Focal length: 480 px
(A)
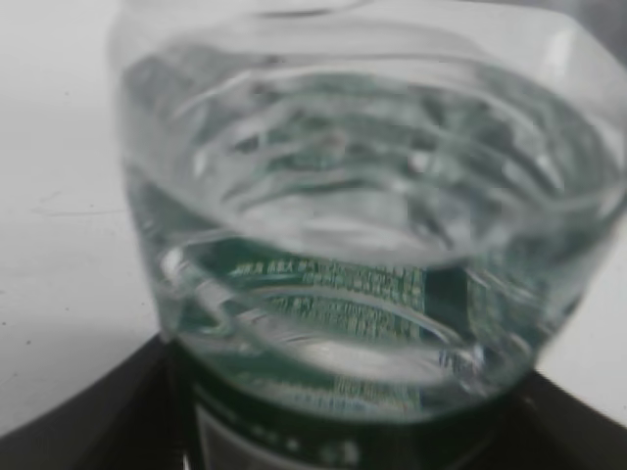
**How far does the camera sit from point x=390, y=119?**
30.4 centimetres from the camera.

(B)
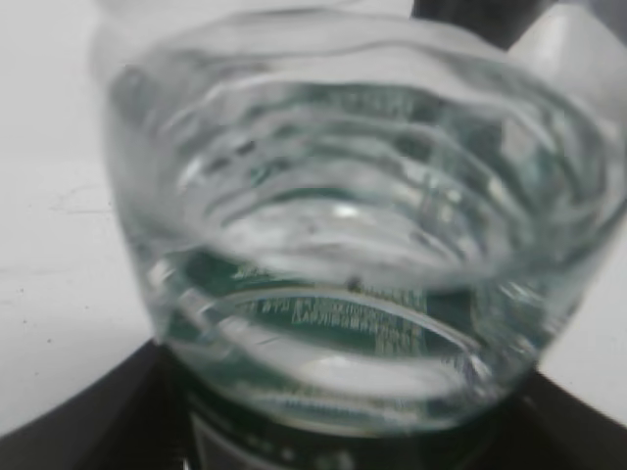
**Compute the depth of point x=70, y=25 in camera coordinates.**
Around 33.5 centimetres.

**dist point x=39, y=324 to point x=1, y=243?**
Estimated: 5.0 centimetres.

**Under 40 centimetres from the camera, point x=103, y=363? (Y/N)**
Y

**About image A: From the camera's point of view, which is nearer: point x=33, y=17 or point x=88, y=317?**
The nearer one is point x=88, y=317.

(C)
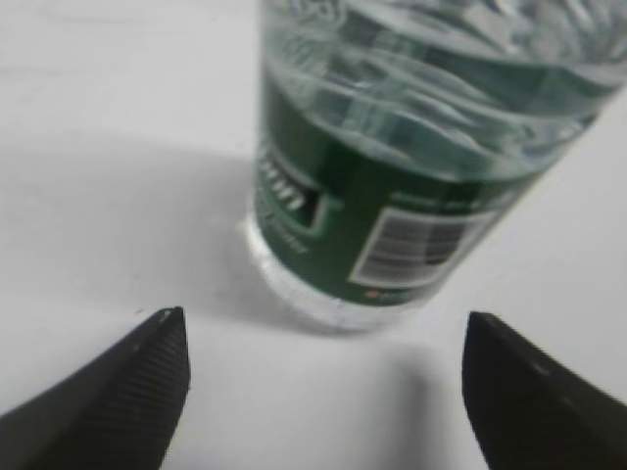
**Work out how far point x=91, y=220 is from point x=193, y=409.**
Looks like 6.9 centimetres.

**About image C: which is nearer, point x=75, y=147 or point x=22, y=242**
Point x=22, y=242 sits closer.

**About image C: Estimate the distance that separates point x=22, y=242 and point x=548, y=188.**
Best guess: 19.1 centimetres.

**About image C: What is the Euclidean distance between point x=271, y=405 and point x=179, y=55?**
Roughly 14.9 centimetres.

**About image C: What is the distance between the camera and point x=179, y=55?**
Roughly 20.6 centimetres from the viewpoint.

